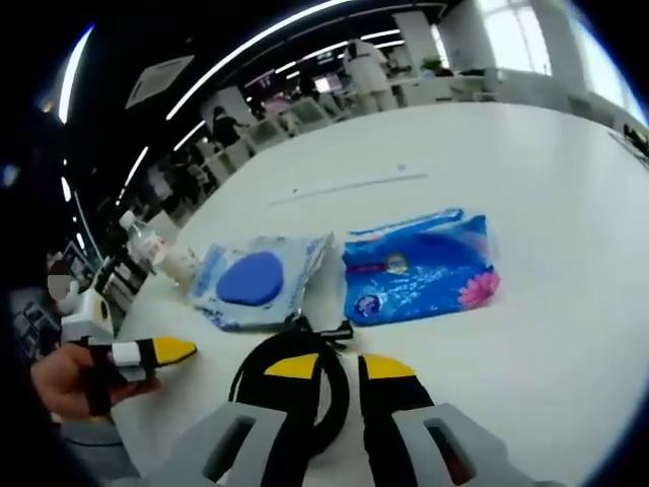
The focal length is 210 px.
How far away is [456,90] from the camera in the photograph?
1.839m

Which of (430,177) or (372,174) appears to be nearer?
(430,177)

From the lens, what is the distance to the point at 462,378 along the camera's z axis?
0.349 ft

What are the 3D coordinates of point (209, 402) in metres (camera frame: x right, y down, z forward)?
(-0.127, 0.150, 0.153)

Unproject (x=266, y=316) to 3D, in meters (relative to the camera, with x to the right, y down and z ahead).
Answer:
(-0.065, 0.058, 0.193)

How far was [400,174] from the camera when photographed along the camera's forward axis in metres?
0.306

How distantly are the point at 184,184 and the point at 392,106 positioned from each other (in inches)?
160.20

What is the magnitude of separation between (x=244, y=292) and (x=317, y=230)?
0.396 feet

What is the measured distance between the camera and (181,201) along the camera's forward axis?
11.863 feet

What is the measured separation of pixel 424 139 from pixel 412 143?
3.3 cm

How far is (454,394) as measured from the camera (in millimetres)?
102

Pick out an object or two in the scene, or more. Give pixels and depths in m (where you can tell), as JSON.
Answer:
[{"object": "wipes pack", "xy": [254, 281], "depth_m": 0.233}, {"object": "cup", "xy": [181, 267], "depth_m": 0.263}, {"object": "cable", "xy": [266, 355]}, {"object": "blue tissue pack", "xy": [421, 274], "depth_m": 0.163}]

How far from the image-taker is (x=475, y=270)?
144mm

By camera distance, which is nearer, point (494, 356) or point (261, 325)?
point (494, 356)

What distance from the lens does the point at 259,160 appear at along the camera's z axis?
2.675 ft

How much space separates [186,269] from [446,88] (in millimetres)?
3132

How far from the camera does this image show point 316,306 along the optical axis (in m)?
0.195
